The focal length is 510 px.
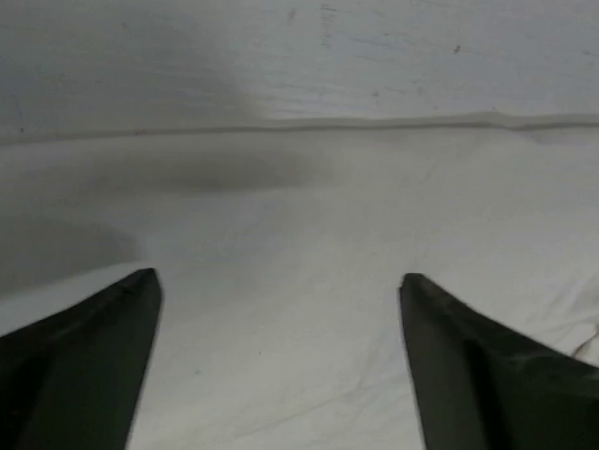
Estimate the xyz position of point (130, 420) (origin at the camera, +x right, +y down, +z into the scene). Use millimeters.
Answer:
(-42, 49, 127)

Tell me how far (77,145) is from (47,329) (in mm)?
59

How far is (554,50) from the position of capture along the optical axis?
0.201 meters

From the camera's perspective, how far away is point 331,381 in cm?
25.1

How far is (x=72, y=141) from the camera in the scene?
0.137m

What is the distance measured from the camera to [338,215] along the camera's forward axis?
19.4cm

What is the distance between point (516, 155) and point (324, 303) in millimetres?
106

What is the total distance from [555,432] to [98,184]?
129 millimetres

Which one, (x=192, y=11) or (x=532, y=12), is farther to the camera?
(x=532, y=12)

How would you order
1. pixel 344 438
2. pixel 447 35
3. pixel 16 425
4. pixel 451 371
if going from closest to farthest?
1. pixel 16 425
2. pixel 451 371
3. pixel 447 35
4. pixel 344 438

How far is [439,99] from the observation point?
188 mm

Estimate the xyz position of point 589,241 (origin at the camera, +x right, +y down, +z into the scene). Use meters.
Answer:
(0.167, 0.009, 0.293)

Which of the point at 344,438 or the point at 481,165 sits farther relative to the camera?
the point at 344,438

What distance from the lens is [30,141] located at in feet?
0.434

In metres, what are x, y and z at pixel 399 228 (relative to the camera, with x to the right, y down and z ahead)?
(0.042, 0.001, 0.214)

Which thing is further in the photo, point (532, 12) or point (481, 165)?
point (481, 165)

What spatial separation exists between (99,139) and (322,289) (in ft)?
0.360

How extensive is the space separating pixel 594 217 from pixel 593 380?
0.245m

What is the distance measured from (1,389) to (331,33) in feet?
0.418

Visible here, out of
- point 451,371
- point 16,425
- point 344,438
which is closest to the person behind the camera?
point 16,425

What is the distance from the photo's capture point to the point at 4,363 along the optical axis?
8.0 cm

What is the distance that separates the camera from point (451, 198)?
0.716ft

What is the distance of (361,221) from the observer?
202 mm
